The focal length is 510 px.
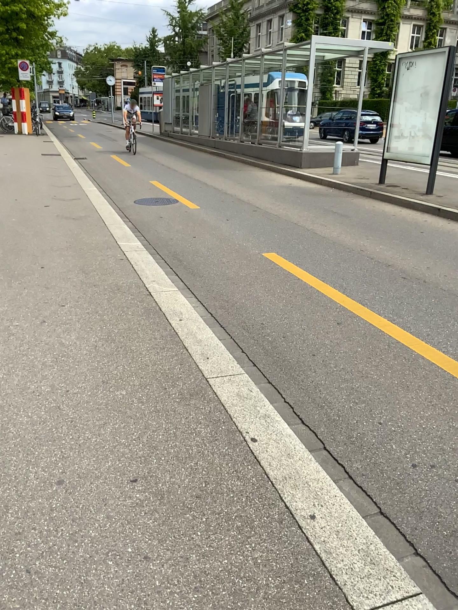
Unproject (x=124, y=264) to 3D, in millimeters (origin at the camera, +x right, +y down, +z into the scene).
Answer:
(-998, -365, 4777)

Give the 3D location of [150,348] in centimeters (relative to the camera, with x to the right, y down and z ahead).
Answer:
(-49, 28, 315)

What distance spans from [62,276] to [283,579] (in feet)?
10.9

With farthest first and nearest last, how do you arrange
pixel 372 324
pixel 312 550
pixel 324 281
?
1. pixel 324 281
2. pixel 372 324
3. pixel 312 550

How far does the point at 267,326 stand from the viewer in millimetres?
3789

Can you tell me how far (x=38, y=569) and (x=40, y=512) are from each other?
0.25 m

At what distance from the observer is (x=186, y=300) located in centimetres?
411

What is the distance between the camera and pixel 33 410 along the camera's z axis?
2430 mm

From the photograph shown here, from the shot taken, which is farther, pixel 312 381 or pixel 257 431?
pixel 312 381

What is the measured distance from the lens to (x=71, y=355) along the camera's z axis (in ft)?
9.77

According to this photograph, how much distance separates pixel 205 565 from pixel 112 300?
99.5 inches

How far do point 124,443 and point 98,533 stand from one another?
1.67 ft

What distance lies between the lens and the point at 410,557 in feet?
6.06

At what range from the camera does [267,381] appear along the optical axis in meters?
3.04

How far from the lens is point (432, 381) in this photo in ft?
9.86

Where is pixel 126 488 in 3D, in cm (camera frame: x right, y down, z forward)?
(-40, 72, 196)

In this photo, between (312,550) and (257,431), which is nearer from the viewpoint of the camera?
(312,550)

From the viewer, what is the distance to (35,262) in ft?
15.2

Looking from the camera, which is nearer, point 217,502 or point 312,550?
point 312,550

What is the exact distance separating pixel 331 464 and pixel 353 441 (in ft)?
0.74

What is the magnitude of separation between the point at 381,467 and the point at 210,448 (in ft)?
2.59

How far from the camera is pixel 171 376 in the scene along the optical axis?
2.82 metres

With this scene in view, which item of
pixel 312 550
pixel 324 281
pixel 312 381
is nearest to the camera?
pixel 312 550
